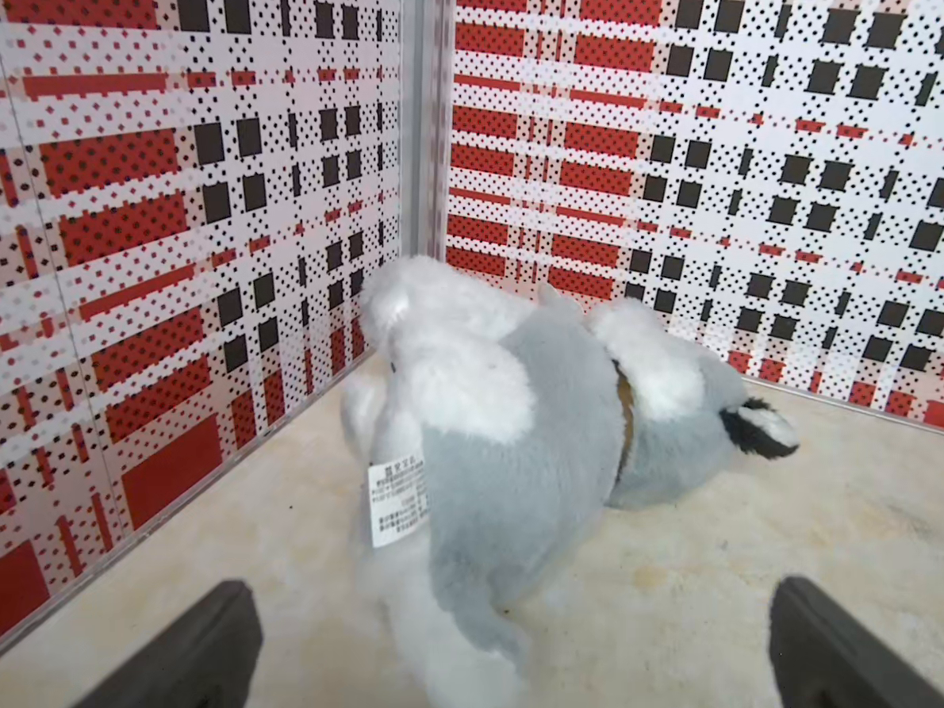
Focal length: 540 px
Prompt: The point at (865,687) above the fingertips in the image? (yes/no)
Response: No.

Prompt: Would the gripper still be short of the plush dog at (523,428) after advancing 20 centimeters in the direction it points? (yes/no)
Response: no

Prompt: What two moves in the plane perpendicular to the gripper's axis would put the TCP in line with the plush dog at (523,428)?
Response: The in-plane displacement from the gripper axis to the plush dog at (523,428) amounts to 0.6 centimeters to the right and 5.5 centimeters down.

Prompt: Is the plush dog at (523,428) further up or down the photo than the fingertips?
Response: The plush dog at (523,428) is further up in the photo.

